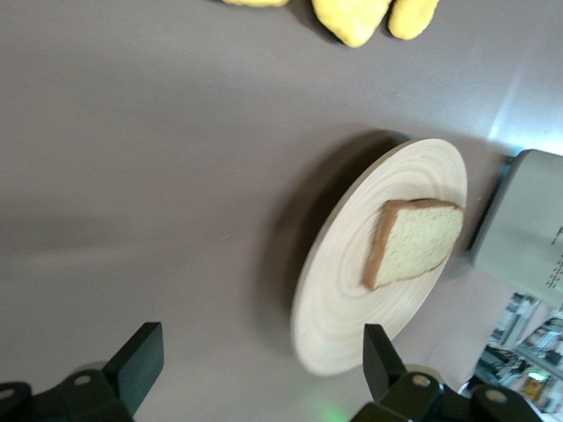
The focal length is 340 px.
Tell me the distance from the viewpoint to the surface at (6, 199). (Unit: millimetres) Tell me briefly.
Along the camera's viewing axis, the surface at (6, 199) is 175 mm out.
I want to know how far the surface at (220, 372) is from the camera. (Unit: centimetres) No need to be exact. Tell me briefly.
From the viewpoint of this photo, the surface at (220, 372) is 34 cm away.
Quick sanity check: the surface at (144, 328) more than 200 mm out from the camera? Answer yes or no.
no
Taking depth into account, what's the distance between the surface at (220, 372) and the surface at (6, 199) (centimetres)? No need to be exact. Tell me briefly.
Taking depth into account, the surface at (220, 372) and the surface at (6, 199) are 25 cm apart.
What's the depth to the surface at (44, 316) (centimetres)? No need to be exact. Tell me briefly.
The z-distance from the camera to the surface at (44, 316) is 21 cm.
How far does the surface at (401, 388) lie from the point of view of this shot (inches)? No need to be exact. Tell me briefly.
Looking through the camera, the surface at (401, 388) is about 4 in away.
